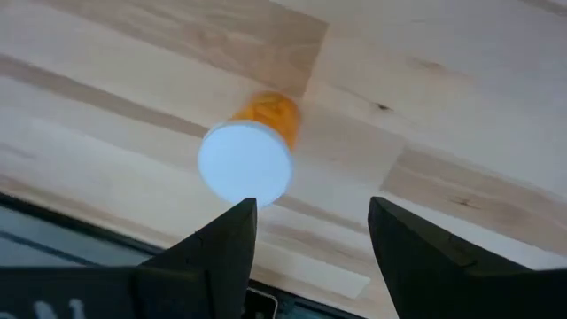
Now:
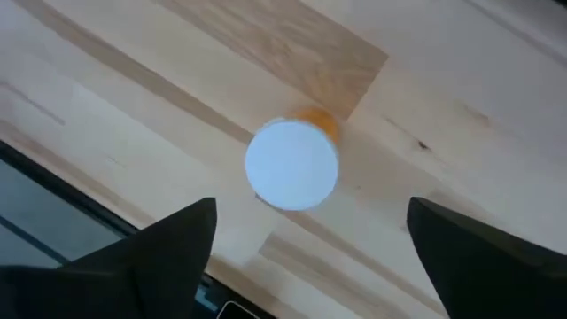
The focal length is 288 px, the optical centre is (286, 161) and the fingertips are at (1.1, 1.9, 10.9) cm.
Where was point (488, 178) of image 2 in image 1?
[453, 126]
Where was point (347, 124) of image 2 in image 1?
[304, 101]
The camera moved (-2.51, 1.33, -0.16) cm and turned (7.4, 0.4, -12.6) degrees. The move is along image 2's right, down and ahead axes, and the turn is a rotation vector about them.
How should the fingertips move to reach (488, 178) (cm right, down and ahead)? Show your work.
Same point in image 1: (453, 126)
Lens distortion: small
Without the rotation = (453, 126) rotated by (-7.4, -0.4, 12.6) degrees = (450, 200)
Parallax in x = 450 − 488 = -38 px
Pixels from centre = 450 − 286 = 164 px
Depth = (focal length × move right − pixels from centre × move ahead) ÷ parallax = (288 × (-2.51) − 164 × (-0.16)) ÷ (-38) = (-722.88 − (-26.24)) ÷ (-38) = -696.64 ÷ (-38) = 18.3 cm
Right of the camera ≈ 13.0 cm
Down from the camera ≈ 1.1 cm
Offset = (right, down, depth) − fingertips = (13.0, 1.1, 18.3) − (1.1, 1.9, 10.9) = (11.9, -0.8, 7.4) cm
Would the fingertips close on that exact spot? no
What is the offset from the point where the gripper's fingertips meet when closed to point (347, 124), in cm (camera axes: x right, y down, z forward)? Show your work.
Same point in image 1: (304, 101)
Lens distortion: small
Without the rotation = (304, 101) rotated by (-7.4, -0.4, 12.6) degrees = (310, 144)
Parallax in x = 310 − 347 = -37 px
Pixels from centre = 310 − 286 = 24 px
Depth = (focal length × move right − pixels from centre × move ahead) ÷ parallax = (288 × (-2.51) − 24 × (-0.16)) ÷ (-37) = (-722.88 − (-3.84)) ÷ (-37) = -719.04 ÷ (-37) = 19.4 cm
Right of the camera = (x − centre x) × depth ÷ focal length = (347 − 286) × 19.4 ÷ 288 = 4.1 cm
Down from the camera = (y − centre y) × depth ÷ focal length = (124 − 161) × 19.4 ÷ 288 = -2.5 cm
Offset = (right, down, depth) − fingertips = (4.1, -2.5, 19.4) − (1.1, 1.9, 10.9) = (3.0, -4.4, 8.5) cm
Would the fingertips close on that exact spot? no
